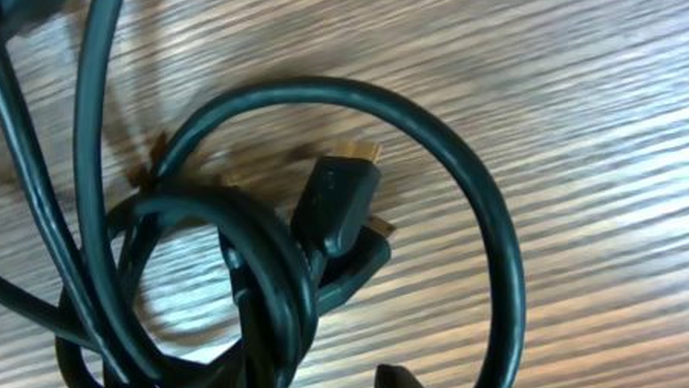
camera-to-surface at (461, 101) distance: 11.9 centimetres
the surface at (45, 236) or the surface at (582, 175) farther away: the surface at (582, 175)
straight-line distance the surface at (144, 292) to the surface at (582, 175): 12.4 centimetres
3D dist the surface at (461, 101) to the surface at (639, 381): 11.9 centimetres
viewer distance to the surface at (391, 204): 13.2 centimetres
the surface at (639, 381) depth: 16.7 centimetres
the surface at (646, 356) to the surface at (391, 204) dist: 10.3 centimetres
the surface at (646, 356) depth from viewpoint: 16.2 centimetres
